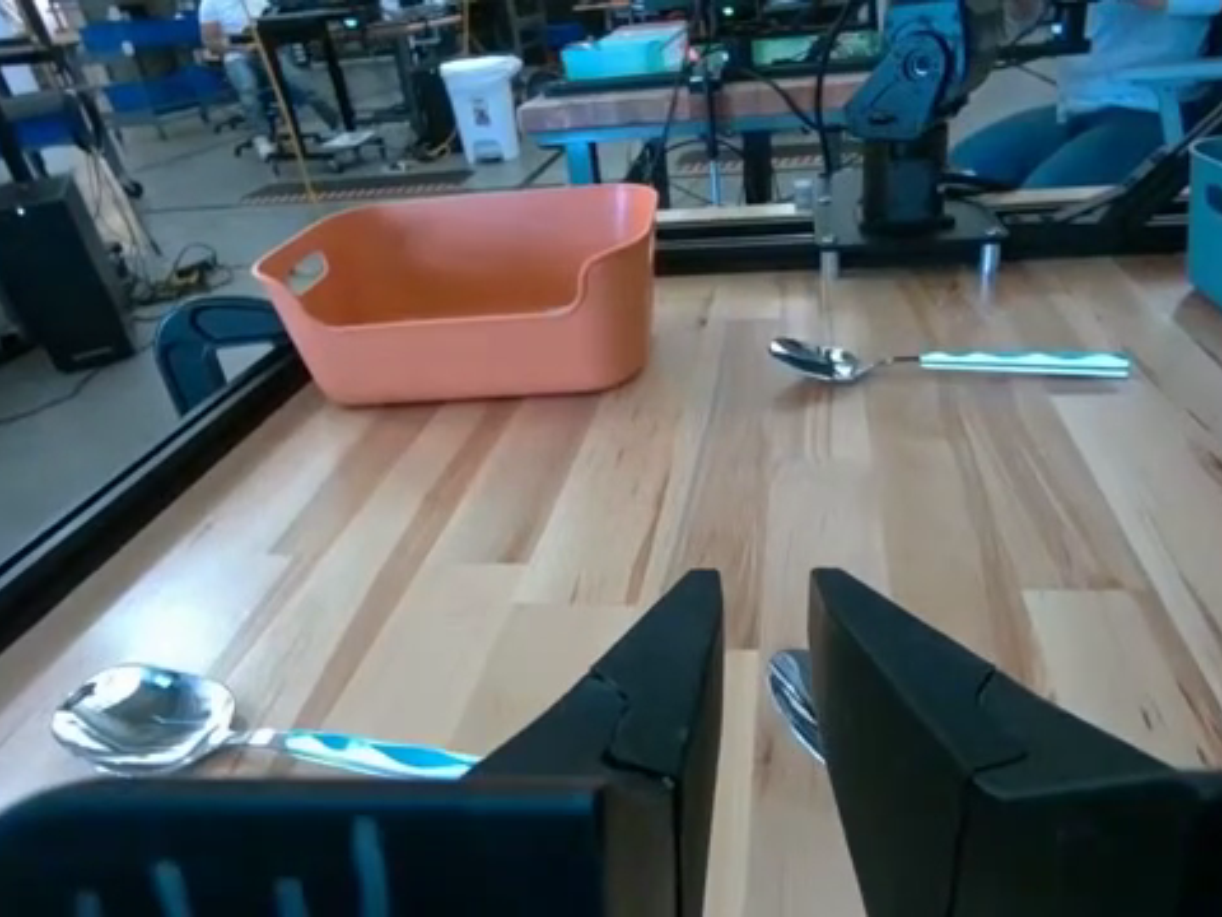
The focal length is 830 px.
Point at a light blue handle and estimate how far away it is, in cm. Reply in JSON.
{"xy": [380, 760], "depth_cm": 23.0}
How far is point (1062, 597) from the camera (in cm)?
27.5
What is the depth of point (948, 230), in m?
0.56
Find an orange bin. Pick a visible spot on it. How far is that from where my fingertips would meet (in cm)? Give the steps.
Where the fingertips would meet: at (772, 610), depth ≈ 11.0 cm
Orange bin: at (467, 294), depth ≈ 53.3 cm
Ahead = object depth - fingertip depth = 53.3 - 11.0 = 42.3 cm
Right of the fingertips ≈ -15.8 cm
Down from the fingertips ≈ -13.0 cm
Total distance = sqrt(ahead^2 + right^2 + down^2) = sqrt(42.3^2 + (-15.8)^2 + (-13.0)^2) = 47.0 cm
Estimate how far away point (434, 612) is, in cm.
29.7
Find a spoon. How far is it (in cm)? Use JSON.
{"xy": [143, 722], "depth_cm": 24.5}
